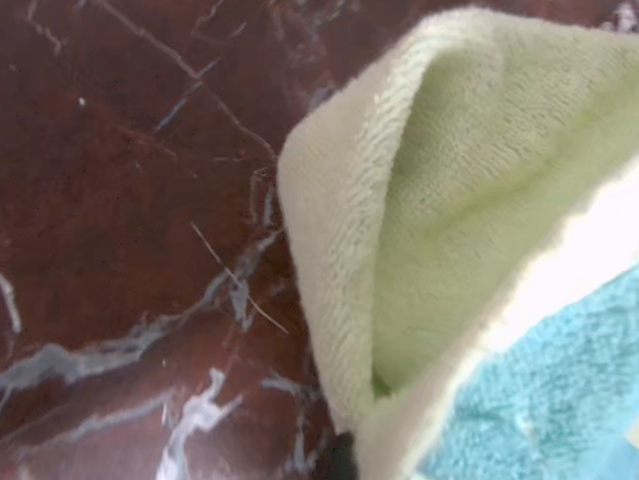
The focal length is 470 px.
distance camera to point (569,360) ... 8.9cm
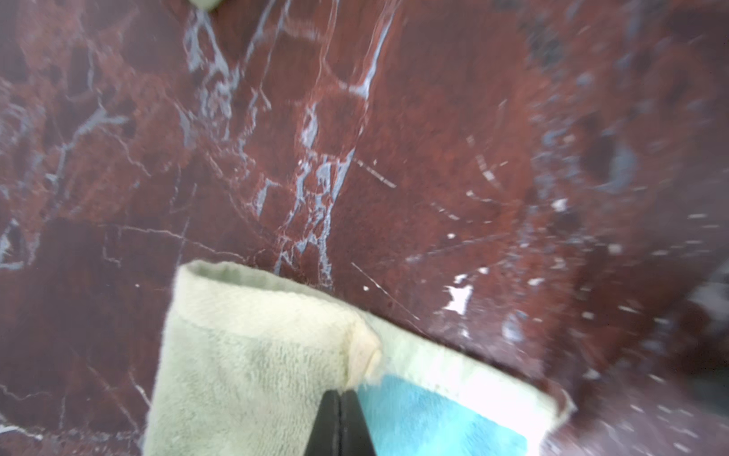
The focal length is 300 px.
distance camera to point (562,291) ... 12.3cm
